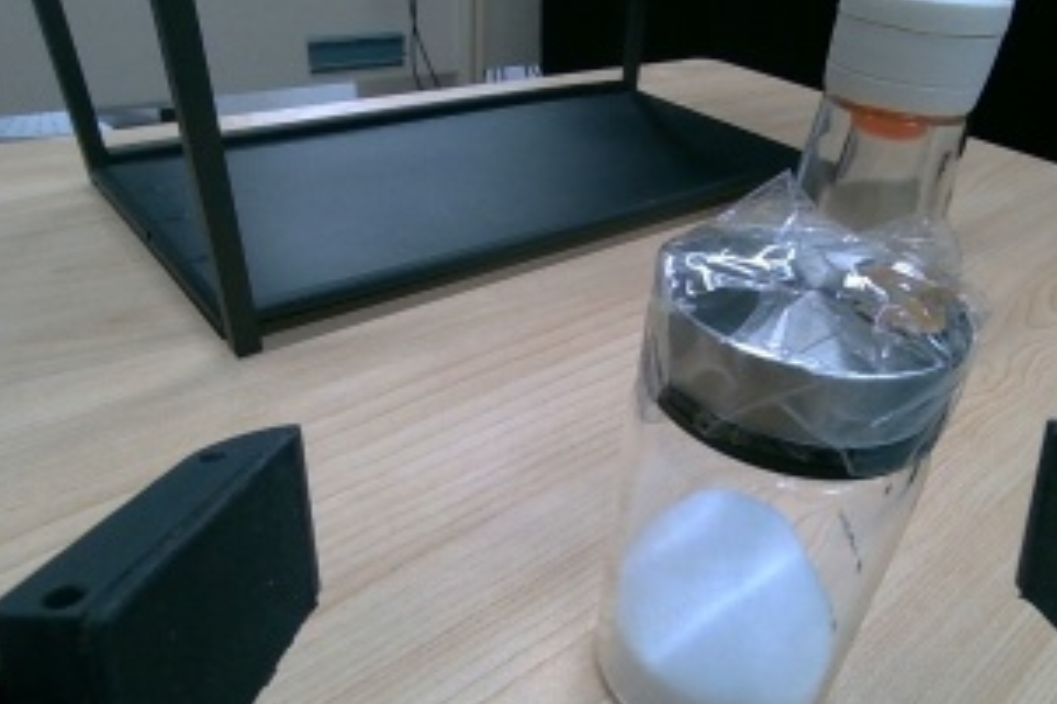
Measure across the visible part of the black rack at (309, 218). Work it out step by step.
True size ≈ 41.5 cm
Opposite edges: (89, 171), (782, 171)
Size in the image = 782 - 89 = 693 px
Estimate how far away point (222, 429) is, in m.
0.263
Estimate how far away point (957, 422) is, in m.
0.317
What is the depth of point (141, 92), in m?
1.400
